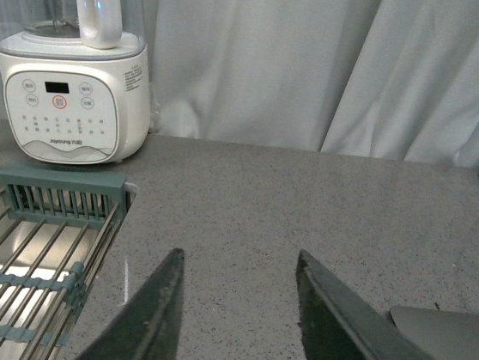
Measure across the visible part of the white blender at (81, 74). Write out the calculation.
Physical size: about 19.8 cm
Opposite edges: (2, 74), (148, 74)
Apparent size = 148 - 2 = 146 px
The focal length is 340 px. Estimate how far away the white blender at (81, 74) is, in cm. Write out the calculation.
Distance = focal length * physical size / apparent size = 340 * 19.8 / 146 = 46.1 cm
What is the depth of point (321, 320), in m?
0.079
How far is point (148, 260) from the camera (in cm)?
38.6
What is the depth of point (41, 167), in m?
0.536
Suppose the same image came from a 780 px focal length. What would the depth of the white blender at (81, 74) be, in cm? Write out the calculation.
Distance = focal length * physical size / apparent size = 780 * 19.8 / 146 = 105.8 cm
